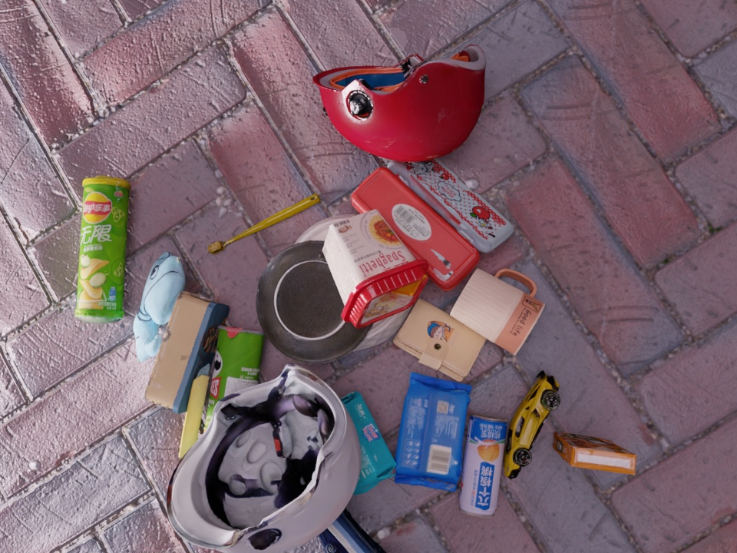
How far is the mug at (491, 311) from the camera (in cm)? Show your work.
Opposite edges: (466, 284), (534, 325)
Real size ≈ 11.3 cm
Apparent size = √((534 - 466)² + (325 - 284)²) = 79 px
Focal length ≈ 700 px
Distance from the camera = focal length · real size / apparent size = 700 · 11.3 / 79 = 100.1 cm
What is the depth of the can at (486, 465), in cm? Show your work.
Opposite edges: (489, 417), (476, 515)
Real size ≈ 13.7 cm
Apparent size = √((489 - 476)² + (515 - 417)²) = 99 px
Distance from the camera = focal length · real size / apparent size = 700 · 13.7 / 99 = 96.9 cm
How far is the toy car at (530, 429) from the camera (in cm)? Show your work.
Opposite edges: (553, 376), (504, 474)
Real size ≈ 15.0 cm
Apparent size = √((553 - 504)² + (474 - 376)²) = 110 px
Distance from the camera = focal length · real size / apparent size = 700 · 15.0 / 110 = 95.5 cm
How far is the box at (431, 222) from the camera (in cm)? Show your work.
Opposite edges: (376, 169), (477, 263)
Real size ≈ 19.7 cm
Apparent size = √((477 - 376)² + (263 - 169)²) = 138 px
Distance from the camera = focal length · real size / apparent size = 700 · 19.7 / 138 = 99.9 cm
